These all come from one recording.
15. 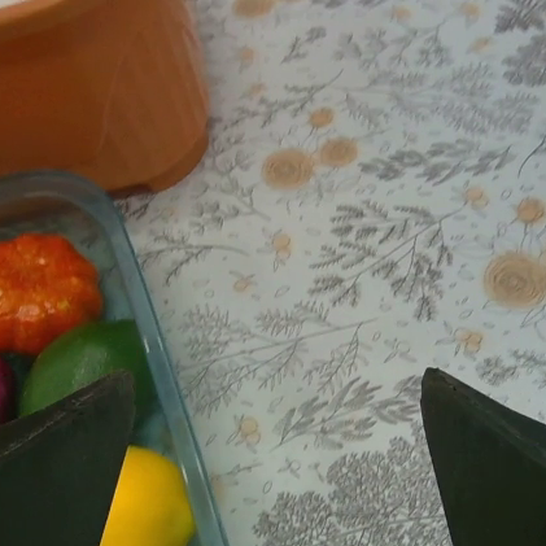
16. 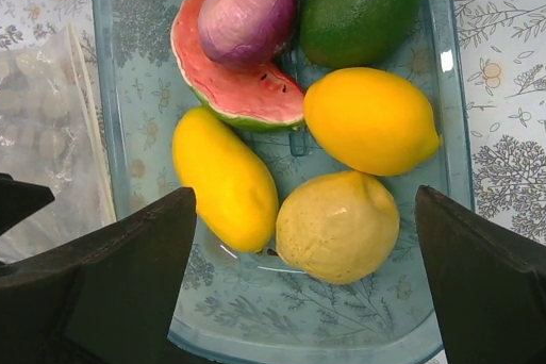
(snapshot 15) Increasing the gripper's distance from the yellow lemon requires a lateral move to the right.
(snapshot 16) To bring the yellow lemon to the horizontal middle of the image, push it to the left.
